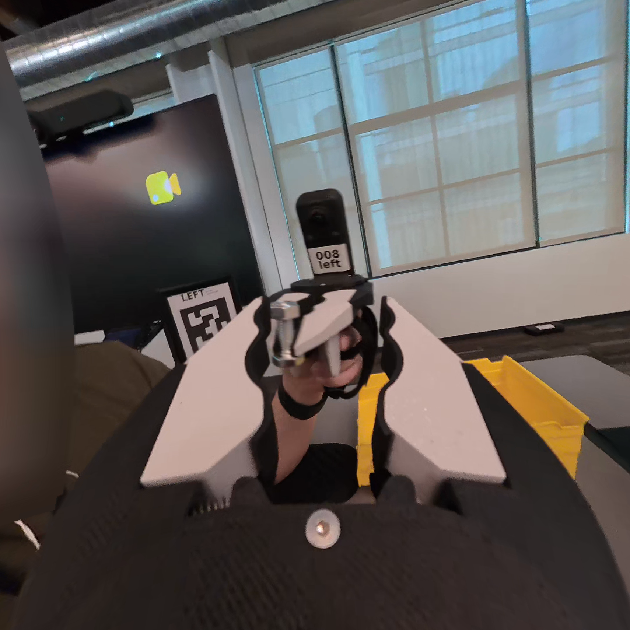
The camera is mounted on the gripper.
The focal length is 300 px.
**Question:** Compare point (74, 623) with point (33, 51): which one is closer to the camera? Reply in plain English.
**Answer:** The nearer one is point (74, 623).

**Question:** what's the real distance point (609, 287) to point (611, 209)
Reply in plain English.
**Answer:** They're about 0.68 meters apart.

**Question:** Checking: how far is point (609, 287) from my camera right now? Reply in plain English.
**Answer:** Around 2.58 meters.

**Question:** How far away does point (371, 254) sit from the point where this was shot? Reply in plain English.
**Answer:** About 2.93 meters from the camera.

